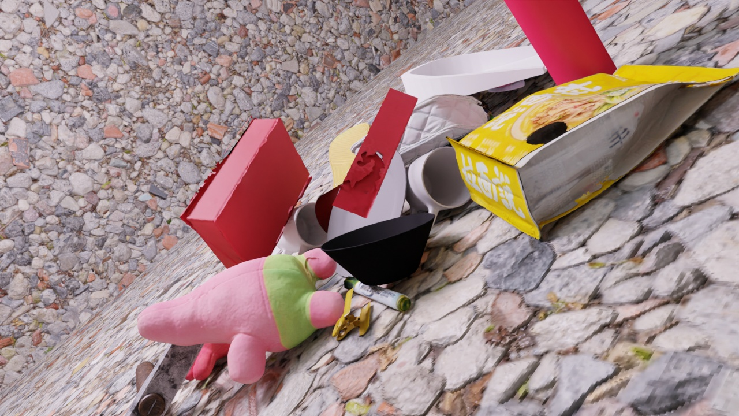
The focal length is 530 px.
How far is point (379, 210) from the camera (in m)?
0.685
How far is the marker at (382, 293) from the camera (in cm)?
56.0
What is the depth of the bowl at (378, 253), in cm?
55.6
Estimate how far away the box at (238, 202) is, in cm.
88.0
